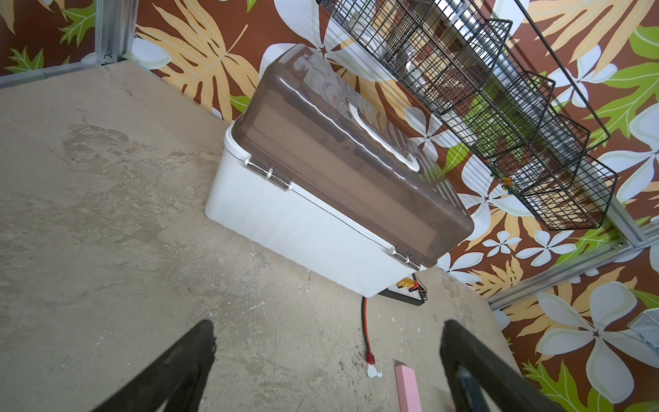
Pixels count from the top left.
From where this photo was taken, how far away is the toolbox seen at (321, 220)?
29.8 centimeters
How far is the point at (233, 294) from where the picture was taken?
28.7 centimeters
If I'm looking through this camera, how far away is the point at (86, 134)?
29.5 centimeters
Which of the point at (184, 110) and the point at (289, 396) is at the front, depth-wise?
The point at (289, 396)
